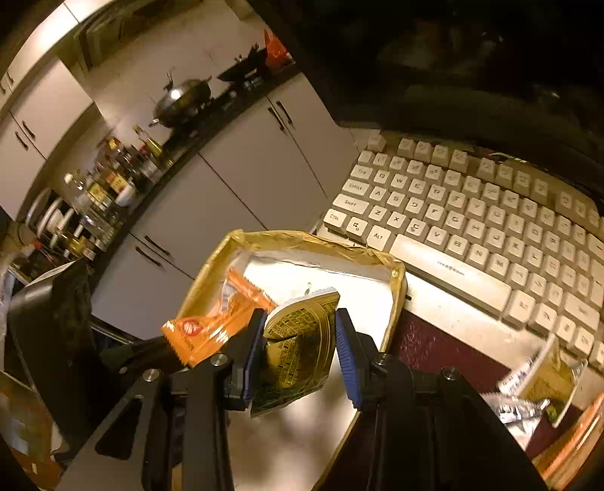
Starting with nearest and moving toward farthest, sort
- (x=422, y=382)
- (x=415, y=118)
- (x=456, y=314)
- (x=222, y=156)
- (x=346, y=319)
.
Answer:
(x=422, y=382)
(x=346, y=319)
(x=456, y=314)
(x=415, y=118)
(x=222, y=156)

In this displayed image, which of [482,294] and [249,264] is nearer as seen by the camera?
[482,294]

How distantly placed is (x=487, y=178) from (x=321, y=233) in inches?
6.71

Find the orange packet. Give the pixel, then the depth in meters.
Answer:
[204, 325], 0.143 meters

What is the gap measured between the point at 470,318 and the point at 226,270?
241 mm

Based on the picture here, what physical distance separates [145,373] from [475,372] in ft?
0.649

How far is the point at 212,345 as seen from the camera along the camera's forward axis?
0.439ft

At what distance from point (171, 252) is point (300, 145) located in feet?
2.476

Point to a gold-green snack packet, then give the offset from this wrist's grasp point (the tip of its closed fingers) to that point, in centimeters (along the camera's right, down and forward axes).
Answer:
(298,348), offset (-0.2, 0.8, -2.6)

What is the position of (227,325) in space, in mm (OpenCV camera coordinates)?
(-49, 47, 143)

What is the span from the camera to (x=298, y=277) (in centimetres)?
22.8

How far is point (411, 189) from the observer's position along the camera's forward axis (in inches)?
7.24

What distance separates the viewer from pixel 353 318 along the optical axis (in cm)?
18.3

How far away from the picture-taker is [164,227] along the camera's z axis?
753 mm

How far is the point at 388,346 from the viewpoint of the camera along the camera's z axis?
0.130 meters

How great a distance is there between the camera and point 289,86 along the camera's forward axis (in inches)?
34.07

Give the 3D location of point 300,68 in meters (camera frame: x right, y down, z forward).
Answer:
(-0.001, -0.209, 0.201)

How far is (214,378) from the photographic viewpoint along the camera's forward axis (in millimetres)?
67

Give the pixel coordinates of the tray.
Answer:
(393, 295)

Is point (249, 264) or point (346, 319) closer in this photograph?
point (346, 319)
